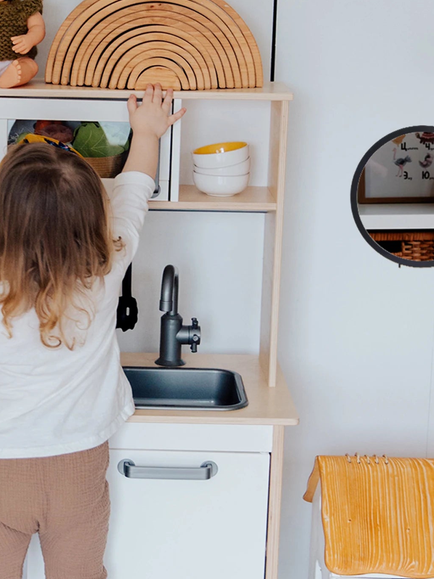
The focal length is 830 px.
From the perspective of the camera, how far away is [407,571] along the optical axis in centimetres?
198

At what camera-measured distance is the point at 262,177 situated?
2312mm

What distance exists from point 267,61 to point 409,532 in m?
1.26

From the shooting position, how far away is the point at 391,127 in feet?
7.51

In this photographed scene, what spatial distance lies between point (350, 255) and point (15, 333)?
3.55ft

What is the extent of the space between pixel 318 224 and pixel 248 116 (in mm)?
358

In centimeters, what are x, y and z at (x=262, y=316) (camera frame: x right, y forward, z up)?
(13, 228, -7)

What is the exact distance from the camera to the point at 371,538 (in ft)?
6.57

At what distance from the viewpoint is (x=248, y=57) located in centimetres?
201

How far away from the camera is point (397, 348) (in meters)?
2.41

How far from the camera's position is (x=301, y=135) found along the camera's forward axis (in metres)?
2.28

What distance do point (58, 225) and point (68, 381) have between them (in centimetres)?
32

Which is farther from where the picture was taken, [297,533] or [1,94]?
[297,533]

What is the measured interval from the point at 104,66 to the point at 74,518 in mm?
1037

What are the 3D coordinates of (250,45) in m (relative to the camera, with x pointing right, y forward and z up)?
(0.08, 2.01, 0.59)

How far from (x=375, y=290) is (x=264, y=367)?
1.37 ft

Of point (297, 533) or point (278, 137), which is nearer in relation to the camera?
point (278, 137)

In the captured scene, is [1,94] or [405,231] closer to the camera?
[1,94]

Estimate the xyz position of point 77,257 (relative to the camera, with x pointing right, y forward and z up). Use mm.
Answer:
(-268, 1599, 62)

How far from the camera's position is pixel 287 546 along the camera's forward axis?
2.47 metres

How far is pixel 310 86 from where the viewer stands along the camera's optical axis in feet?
7.41
